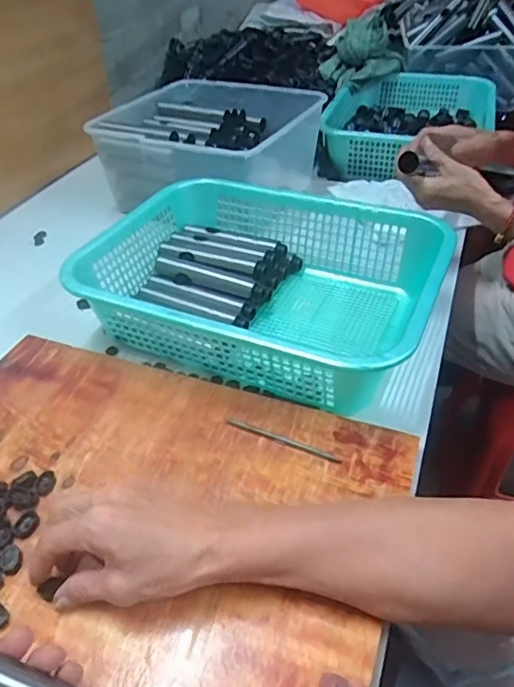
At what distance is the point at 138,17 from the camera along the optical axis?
44.50 inches

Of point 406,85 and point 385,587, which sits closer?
point 385,587

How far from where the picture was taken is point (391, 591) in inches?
13.74

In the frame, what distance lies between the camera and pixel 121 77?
1155 mm

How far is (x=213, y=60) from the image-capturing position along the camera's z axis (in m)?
1.143

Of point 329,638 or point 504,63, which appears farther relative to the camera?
point 504,63

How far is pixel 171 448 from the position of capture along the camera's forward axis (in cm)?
49.1

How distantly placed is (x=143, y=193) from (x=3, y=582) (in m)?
0.617

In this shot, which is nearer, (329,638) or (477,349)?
(329,638)

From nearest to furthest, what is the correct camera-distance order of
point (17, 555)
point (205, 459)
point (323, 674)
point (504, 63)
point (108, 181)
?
point (323, 674), point (17, 555), point (205, 459), point (108, 181), point (504, 63)

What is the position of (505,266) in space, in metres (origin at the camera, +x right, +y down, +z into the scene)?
(0.410, -0.126, 0.873)

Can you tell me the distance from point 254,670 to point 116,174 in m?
0.723

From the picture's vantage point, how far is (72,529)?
35.9 centimetres

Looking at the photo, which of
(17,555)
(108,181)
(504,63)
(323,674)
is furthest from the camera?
(504,63)

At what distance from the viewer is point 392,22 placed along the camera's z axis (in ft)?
4.568

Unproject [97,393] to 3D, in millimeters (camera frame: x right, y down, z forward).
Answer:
(-166, 52, 550)

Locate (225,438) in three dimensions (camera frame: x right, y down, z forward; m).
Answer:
(-0.030, 0.090, 0.503)

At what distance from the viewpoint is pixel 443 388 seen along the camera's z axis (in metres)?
1.436

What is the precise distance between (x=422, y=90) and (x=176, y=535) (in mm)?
1113

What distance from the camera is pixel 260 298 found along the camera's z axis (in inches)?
25.68

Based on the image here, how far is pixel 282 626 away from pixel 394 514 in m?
0.111

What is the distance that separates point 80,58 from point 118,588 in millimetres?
930

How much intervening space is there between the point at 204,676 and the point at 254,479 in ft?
0.502
